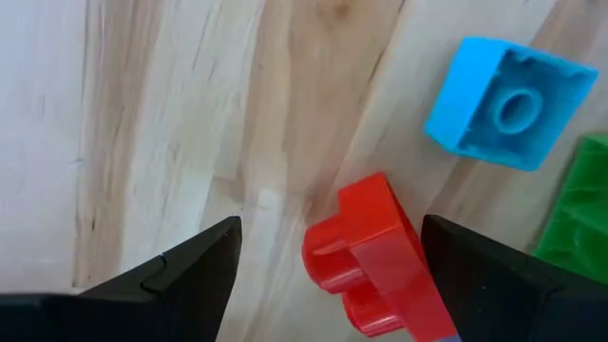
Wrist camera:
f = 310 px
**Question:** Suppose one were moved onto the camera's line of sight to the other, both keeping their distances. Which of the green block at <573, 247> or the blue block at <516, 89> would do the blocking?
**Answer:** the blue block

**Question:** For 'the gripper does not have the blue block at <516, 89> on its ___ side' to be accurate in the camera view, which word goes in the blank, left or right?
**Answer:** left

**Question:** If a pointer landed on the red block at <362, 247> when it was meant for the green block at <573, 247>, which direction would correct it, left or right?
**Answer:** right

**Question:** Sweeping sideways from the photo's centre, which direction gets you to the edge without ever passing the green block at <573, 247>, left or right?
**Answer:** left

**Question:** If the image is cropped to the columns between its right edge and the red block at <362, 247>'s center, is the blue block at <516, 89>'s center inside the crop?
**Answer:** yes

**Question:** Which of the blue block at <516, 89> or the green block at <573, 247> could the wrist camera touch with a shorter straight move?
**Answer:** the blue block

